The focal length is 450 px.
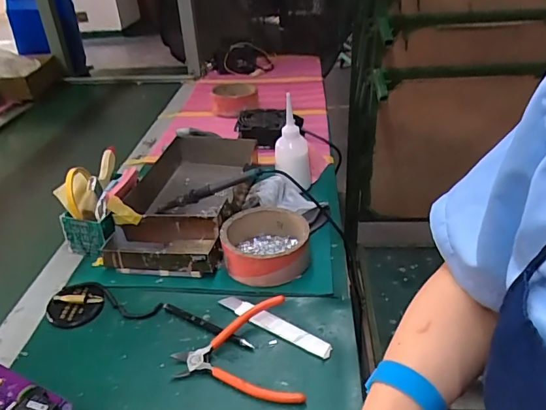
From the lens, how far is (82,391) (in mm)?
476

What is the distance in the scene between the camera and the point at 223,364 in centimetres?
50.2

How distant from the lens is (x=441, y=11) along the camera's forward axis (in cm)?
105.4

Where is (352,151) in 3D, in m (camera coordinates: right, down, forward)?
(0.227, -0.152, 1.273)

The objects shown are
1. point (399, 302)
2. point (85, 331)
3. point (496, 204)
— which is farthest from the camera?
point (399, 302)

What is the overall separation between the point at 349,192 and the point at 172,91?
699mm

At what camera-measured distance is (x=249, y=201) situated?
740 mm

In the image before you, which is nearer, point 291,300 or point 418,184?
point 291,300

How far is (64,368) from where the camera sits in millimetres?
499

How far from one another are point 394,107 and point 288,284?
2.209ft

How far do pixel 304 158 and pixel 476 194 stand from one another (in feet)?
1.505

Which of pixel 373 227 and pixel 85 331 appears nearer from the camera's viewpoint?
pixel 85 331

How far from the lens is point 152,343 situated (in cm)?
53.3

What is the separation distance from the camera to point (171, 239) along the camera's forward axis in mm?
651

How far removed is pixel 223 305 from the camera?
57.9 cm

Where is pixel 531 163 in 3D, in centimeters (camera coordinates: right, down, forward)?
(15.2, -2.4, 26.2)

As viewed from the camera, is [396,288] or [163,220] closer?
[163,220]

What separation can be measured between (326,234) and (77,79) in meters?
1.187

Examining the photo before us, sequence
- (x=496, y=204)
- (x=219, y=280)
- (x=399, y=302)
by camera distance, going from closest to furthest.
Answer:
(x=496, y=204) → (x=219, y=280) → (x=399, y=302)

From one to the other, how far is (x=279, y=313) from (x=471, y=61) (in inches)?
36.13

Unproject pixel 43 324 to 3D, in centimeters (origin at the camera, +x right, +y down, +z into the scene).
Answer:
(-28.6, 14.9, 55.4)

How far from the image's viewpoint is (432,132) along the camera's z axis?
113.9 centimetres

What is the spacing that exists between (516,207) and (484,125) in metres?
0.987
